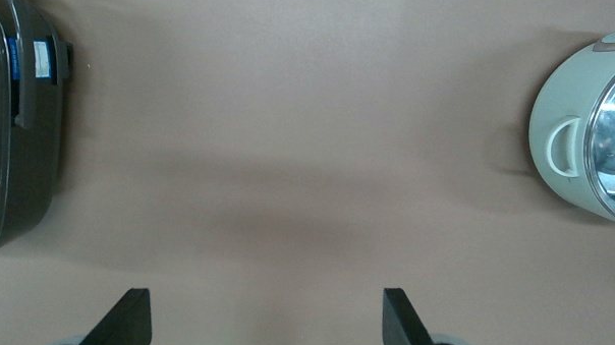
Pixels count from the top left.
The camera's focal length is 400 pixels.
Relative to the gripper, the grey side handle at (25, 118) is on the left.
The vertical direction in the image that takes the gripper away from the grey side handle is down.
